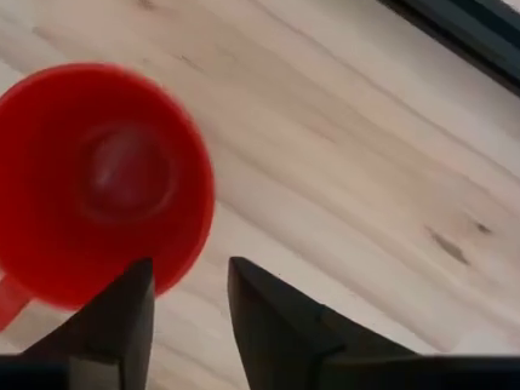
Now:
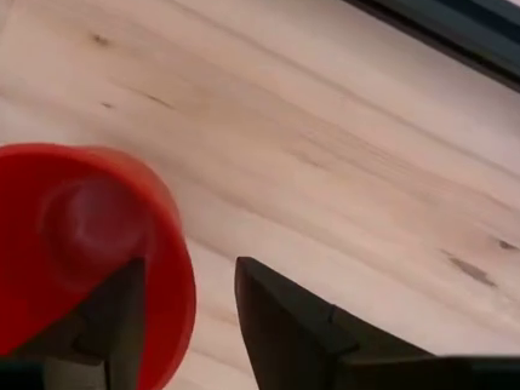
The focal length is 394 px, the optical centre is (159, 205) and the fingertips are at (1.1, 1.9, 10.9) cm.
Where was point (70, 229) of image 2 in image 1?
[102, 169]
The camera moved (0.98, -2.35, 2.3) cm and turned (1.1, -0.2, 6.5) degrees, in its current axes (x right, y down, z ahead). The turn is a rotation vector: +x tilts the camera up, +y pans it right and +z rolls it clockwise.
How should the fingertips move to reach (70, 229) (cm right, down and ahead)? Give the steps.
In image 1: (102, 169)
Lens distortion: small
With the camera's turn undone = (102, 169) rotated by (-1.1, 0.2, -6.5) degrees = (100, 183)
Parallax in y = 183 - 229 = -46 px
Pixels from centre = 183 - 205 = -22 px
Depth = (focal length * move down - pixels from centre * move ahead) / parallax = (394 * (-2.35) - (-22) * 2.3) / (-46) = (-925.9 - (-50.6)) / (-46) = -875.3 / (-46) = 19.0 cm
Right of the camera = (x - centre x) * depth / focal length = (70 - 159) * 19.0 / 394 = -4.3 cm
Down from the camera = (y - centre y) * depth / focal length = (229 - 205) * 19.0 / 394 = 1.2 cm
From the fingertips = (right, down, depth) - fingertips = (-4.3, 1.2, 19.0) - (1.1, 1.9, 10.9) = (-5.4, -0.7, 8.1) cm
Between the fingers? no
